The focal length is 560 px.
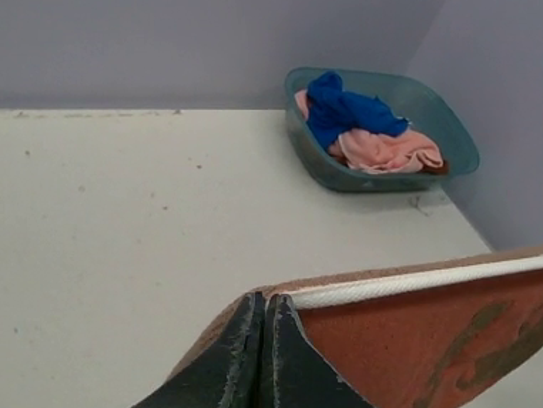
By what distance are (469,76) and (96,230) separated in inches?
28.13

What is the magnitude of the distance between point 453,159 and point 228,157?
42.0 cm

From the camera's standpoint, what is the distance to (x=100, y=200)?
719 mm

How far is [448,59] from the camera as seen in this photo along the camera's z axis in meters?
1.044

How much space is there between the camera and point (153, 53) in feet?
2.730

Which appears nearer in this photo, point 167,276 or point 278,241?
point 167,276

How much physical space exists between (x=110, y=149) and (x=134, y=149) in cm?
3.4

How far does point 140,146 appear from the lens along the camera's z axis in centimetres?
81.6

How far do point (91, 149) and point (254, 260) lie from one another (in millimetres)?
273

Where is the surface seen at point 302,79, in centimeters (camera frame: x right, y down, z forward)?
(5.4, -21.3, 94.7)

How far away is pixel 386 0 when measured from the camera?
96.1cm

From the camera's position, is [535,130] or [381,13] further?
[381,13]

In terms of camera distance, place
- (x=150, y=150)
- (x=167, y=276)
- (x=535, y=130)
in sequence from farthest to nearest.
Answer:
(x=535, y=130), (x=150, y=150), (x=167, y=276)

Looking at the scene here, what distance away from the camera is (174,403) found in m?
0.079

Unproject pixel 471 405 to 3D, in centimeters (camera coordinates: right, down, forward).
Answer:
(25.3, 25.6, 68.9)

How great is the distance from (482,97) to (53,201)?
2.431 feet

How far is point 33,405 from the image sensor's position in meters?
0.518

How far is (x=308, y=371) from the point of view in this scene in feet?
0.297

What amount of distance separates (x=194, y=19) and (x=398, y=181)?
1.317 feet

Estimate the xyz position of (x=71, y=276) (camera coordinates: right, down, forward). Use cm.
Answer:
(-22.2, 8.0, 62.9)

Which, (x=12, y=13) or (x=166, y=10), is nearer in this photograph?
(x=12, y=13)

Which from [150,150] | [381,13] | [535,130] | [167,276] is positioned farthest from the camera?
[381,13]

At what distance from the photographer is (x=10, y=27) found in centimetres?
71.2
